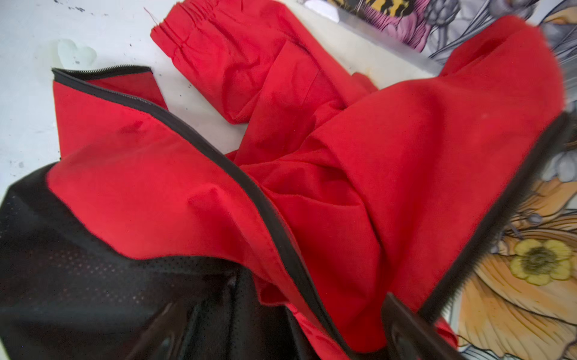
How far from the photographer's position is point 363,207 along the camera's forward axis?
0.437ft

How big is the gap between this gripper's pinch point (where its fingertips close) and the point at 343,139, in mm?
111

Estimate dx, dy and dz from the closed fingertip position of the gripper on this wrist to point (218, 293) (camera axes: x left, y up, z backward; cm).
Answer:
(4.2, -1.4, -3.9)

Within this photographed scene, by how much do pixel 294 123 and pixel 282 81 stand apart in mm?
44

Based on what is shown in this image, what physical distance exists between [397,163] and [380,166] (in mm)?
12

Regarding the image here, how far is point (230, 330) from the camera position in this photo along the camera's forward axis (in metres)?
0.130

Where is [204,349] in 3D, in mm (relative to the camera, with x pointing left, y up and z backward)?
(49, -92, -125)

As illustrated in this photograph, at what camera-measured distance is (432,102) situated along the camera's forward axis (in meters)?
0.141

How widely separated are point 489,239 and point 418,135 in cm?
7.2

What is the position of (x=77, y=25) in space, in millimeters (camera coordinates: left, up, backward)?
(210, 158, -207)

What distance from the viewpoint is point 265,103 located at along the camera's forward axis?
0.213 metres

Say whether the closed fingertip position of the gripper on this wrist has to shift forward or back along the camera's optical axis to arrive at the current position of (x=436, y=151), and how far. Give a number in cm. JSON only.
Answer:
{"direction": "forward", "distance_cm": 3.5}

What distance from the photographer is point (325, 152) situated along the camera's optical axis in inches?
6.01

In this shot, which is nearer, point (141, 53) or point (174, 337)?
point (174, 337)

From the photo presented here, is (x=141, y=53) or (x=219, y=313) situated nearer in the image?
(x=219, y=313)

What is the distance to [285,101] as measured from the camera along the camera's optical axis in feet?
0.710

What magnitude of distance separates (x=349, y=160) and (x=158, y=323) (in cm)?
13.4

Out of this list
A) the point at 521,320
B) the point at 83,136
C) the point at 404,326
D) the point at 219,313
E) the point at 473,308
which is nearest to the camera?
the point at 404,326

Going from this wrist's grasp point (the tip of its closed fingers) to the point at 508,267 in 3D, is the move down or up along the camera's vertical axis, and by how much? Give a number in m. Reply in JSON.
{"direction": "down", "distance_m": 0.056}

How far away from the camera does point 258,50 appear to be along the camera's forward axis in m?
0.224

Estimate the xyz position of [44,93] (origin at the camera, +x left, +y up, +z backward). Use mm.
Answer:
(232, 89, -196)

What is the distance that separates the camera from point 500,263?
1.008 feet

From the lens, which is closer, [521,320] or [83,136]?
[83,136]

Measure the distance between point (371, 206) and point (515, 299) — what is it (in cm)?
33.1

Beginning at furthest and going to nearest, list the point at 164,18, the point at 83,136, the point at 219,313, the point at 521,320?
the point at 521,320, the point at 164,18, the point at 83,136, the point at 219,313

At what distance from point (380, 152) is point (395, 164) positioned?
12 mm

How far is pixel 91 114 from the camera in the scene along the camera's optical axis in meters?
0.184
